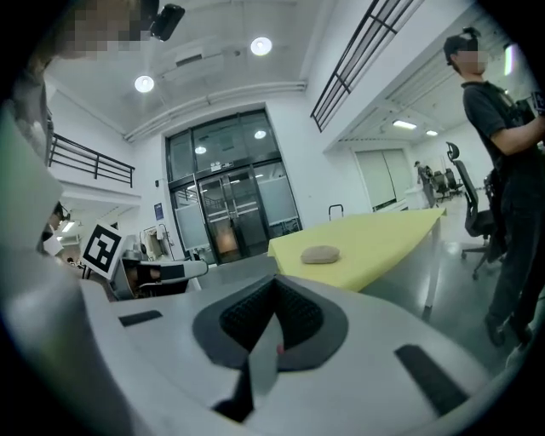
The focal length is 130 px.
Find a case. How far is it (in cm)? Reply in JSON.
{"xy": [319, 254], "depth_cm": 47.7}
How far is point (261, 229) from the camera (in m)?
3.506
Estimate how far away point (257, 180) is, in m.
3.602
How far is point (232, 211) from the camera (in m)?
3.464
